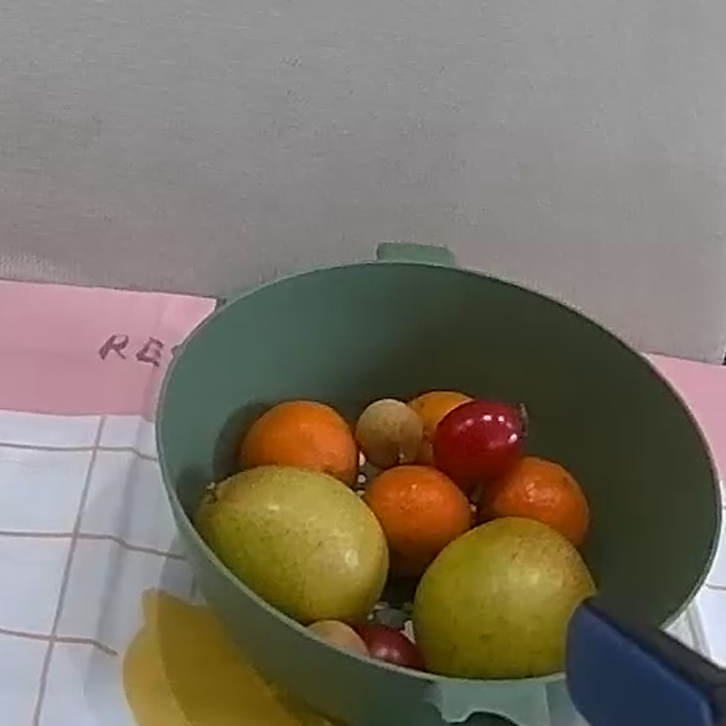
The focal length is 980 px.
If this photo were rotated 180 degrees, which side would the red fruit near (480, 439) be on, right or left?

left

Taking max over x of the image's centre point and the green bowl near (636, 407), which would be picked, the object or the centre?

the object

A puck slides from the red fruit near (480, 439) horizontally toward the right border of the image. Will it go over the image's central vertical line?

no

